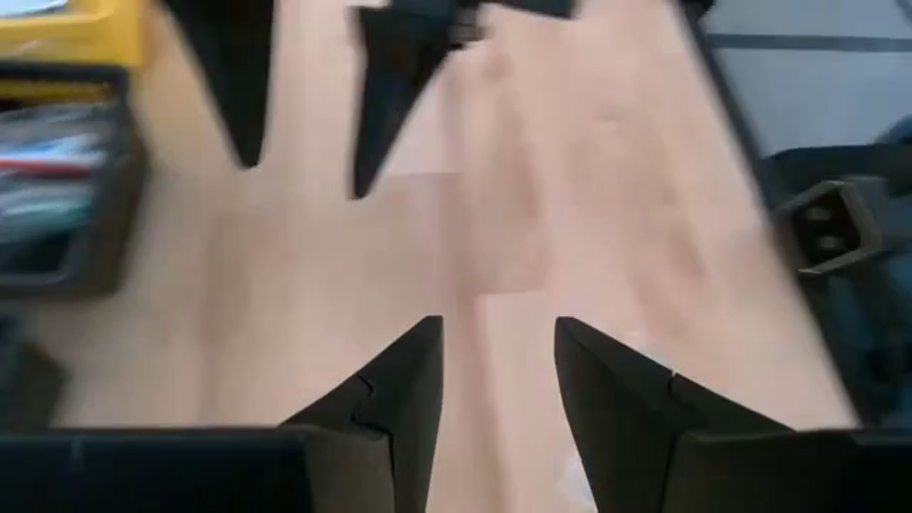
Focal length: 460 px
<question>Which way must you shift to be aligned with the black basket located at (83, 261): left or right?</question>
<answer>Left</answer>
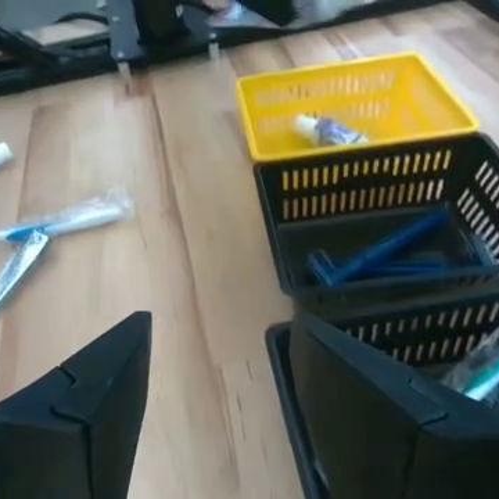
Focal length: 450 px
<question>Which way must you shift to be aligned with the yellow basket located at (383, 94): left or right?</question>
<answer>Right</answer>
